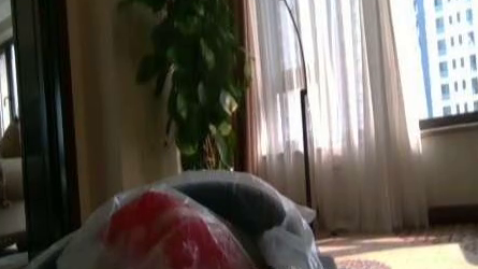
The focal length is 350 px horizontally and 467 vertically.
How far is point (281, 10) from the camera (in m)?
2.711
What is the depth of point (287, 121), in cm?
271.4
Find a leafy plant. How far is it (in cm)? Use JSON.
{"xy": [197, 51], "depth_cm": 213.7}
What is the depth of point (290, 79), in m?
2.693
